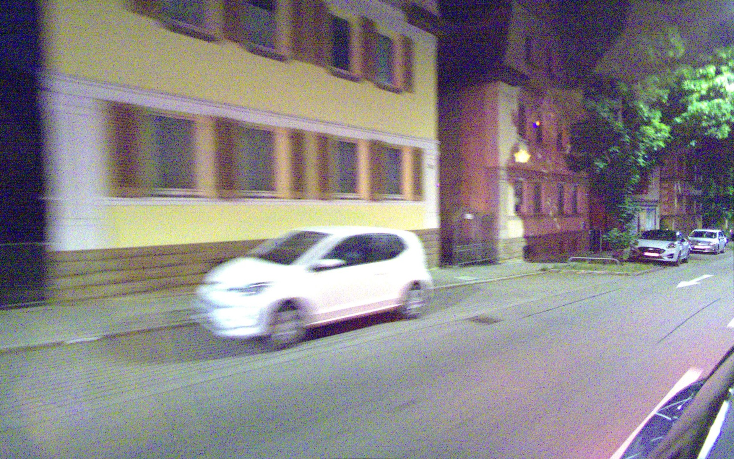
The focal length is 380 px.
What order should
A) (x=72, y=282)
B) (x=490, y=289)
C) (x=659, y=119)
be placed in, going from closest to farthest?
(x=72, y=282) → (x=490, y=289) → (x=659, y=119)

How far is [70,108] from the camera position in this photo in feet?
19.9

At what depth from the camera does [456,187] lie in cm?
1599

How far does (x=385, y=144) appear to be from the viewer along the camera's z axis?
34.1 feet

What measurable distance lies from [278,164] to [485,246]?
30.6 ft

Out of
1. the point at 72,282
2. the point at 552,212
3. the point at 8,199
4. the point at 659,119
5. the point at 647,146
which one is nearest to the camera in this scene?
the point at 72,282

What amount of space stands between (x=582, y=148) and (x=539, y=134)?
7.50 feet

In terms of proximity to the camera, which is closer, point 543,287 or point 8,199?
point 543,287

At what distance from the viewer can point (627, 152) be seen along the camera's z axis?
1422cm

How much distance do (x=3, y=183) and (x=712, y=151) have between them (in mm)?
44558

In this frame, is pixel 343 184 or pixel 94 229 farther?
pixel 343 184

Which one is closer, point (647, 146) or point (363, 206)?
point (363, 206)

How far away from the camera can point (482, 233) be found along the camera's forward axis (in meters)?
15.1

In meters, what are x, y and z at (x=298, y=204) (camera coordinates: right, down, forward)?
(-1.47, -0.45, 8.77)

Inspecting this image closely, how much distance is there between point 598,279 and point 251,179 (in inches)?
406

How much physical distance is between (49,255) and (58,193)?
3.10 ft

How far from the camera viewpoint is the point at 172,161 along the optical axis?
7417 millimetres

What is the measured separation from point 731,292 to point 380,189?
8.90 meters

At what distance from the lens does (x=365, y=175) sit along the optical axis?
401 inches

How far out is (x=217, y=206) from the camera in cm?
759

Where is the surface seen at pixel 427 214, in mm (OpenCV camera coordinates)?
(2027, -319, 11749)

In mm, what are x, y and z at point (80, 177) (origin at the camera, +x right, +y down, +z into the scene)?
(-4585, -744, 6177)

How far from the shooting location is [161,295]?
22.5 ft
